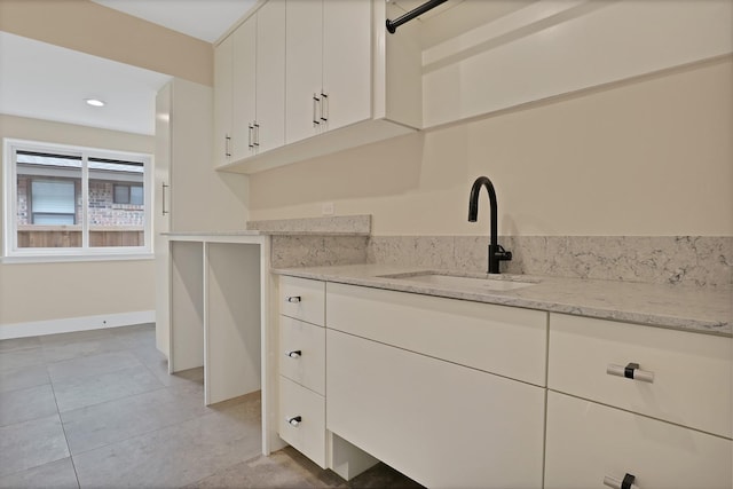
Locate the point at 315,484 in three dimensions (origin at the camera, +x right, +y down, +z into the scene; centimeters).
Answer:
(-20, 94, 144)

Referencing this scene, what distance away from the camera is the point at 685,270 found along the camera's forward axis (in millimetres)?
1136

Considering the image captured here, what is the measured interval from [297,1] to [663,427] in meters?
2.36

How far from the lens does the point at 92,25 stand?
2.37 m

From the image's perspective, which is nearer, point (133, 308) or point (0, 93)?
point (0, 93)

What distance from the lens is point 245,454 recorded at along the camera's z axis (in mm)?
1653

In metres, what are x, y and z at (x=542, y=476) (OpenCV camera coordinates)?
(0.41, 0.54, 0.85)

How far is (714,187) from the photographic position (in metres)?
1.09

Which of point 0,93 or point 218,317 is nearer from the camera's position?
point 218,317

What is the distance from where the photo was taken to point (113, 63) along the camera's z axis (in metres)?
2.48

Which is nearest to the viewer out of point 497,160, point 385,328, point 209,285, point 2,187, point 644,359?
point 644,359

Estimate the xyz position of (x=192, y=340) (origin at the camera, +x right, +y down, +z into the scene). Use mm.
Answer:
(-1318, 731, 2805)

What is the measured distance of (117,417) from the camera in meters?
1.97

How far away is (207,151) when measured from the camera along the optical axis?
2.91 meters

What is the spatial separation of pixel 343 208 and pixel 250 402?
128cm

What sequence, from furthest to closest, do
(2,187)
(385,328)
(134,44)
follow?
(2,187) → (134,44) → (385,328)

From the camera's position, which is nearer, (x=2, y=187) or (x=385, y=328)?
(x=385, y=328)

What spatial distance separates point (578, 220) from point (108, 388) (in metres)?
2.80

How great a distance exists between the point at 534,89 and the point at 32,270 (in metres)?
4.58

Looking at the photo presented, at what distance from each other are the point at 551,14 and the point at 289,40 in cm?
138

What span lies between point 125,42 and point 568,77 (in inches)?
107

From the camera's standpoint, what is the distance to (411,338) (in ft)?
3.65

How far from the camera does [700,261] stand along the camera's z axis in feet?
3.65
